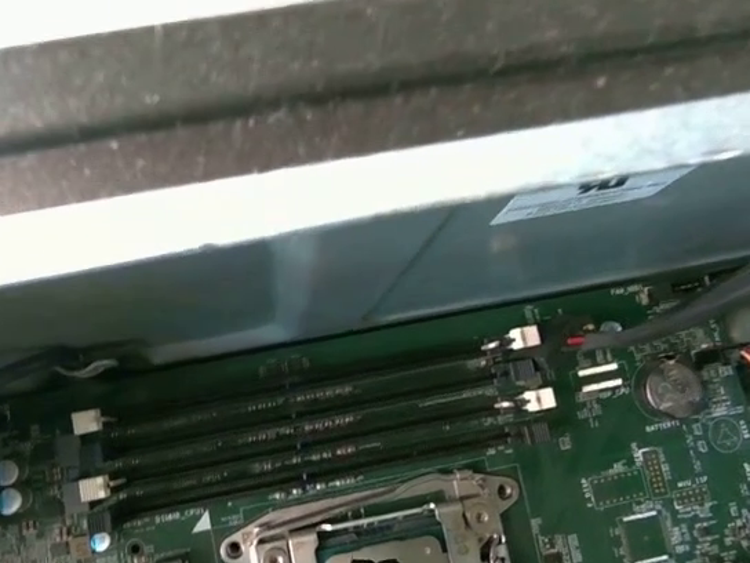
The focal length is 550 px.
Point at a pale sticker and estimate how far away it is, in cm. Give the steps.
Position in the image: (588, 195)
Edge pixels: (500, 211), (679, 179)
Size in the image = √((679 − 500)² + (211 − 179)²) = 182 px
Actual size ≈ 3.1 cm
Distance from the camera = focal length × actual size ÷ size in the image = 550 × 3.1 ÷ 182 = 9.4 cm
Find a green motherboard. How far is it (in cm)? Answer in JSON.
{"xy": [619, 469], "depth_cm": 19.2}
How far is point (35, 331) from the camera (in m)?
0.133
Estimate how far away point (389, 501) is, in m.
0.184
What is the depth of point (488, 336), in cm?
19.5
